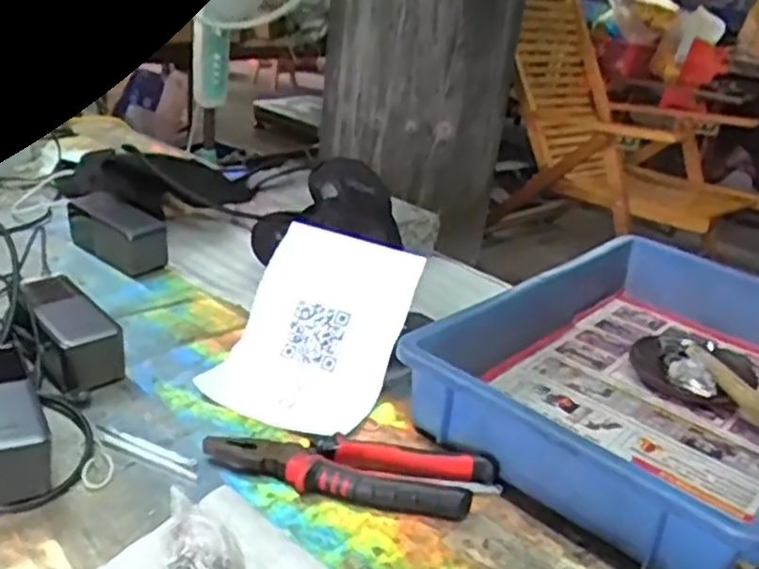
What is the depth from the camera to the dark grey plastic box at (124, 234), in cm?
88.2
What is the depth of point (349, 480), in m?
0.549
